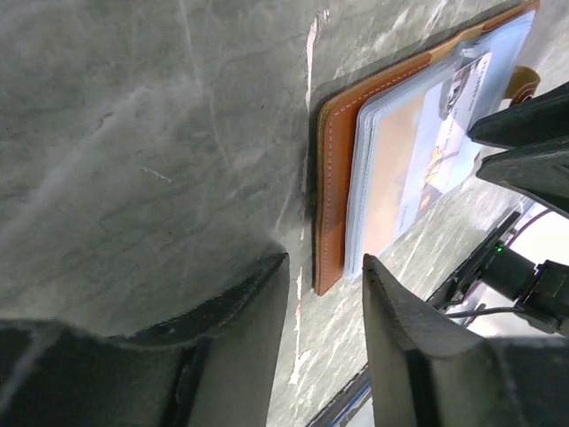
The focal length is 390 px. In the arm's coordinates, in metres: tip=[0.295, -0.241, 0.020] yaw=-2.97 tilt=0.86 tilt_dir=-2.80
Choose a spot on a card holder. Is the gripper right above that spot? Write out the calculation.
Card holder: at (335, 141)
Where the gripper would land: (299, 244)
Error right in the picture ≈ 0.013 m
Error up in the picture ≈ 0.045 m
Picture right, in the arm's axes = (cos(yaw), sin(yaw)) = (cos(-2.97), sin(-2.97)) = (-0.985, -0.171)
Picture up, in the arm's axes = (-sin(yaw), cos(yaw)) = (0.171, -0.985)
Move = error right × picture right + error up × picture up = 0.013 × (-0.985, -0.171) + 0.045 × (0.171, -0.985) = (-0.005, -0.047) m
Target = tip + move = (0.295, -0.241) + (-0.005, -0.047) = (0.290, -0.288) m
Distance to move = √((-0.005)² + (-0.047)²) = 0.047 m
Lined up (within 0.02 m)? 0.047 ≥ 0.02, so no
